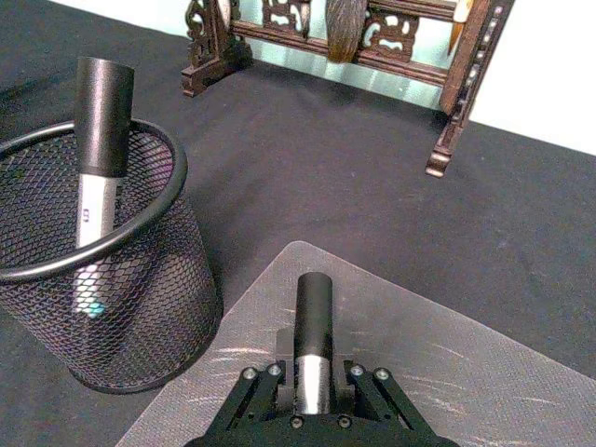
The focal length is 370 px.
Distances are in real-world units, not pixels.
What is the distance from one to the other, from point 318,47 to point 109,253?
277 millimetres

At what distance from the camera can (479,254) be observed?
23.2cm

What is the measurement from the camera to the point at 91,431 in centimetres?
16.1

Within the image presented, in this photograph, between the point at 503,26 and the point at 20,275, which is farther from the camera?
the point at 503,26

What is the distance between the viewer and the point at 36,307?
0.118 m

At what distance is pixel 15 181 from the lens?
0.153 metres

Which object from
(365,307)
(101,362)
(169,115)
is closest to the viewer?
(101,362)

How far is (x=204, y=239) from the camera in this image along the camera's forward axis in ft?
0.790

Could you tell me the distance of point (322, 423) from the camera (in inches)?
4.06

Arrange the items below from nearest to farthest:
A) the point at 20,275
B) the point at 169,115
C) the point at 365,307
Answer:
the point at 20,275
the point at 365,307
the point at 169,115

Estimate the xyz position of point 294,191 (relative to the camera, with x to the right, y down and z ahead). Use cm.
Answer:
(-0.1, -2.4, 27.4)

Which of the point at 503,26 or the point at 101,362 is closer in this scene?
the point at 101,362

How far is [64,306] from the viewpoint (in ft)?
0.395

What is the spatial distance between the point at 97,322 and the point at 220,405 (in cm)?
7.2

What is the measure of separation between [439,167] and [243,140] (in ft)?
0.536

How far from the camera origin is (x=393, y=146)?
314 millimetres

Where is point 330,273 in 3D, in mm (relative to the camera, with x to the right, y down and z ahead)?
(21, 30, 222)

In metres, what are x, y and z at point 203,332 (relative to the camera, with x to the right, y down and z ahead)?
(-0.046, 0.055, 0.183)

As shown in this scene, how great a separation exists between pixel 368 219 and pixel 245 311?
0.350ft

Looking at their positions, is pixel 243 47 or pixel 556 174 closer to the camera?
pixel 556 174

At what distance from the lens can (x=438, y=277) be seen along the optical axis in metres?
0.220

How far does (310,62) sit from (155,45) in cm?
20.9

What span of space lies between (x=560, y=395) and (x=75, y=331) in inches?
8.39
